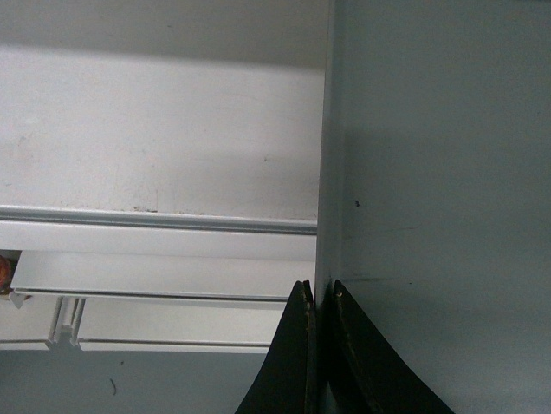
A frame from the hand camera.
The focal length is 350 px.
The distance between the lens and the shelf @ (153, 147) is 24.8 cm.
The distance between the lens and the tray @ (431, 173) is 11.8 cm.
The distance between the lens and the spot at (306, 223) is 23.2 cm.
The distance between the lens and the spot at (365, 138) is 12.0 cm.
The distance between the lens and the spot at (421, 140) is 12.0 cm.
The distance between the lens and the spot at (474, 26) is 13.9 cm.
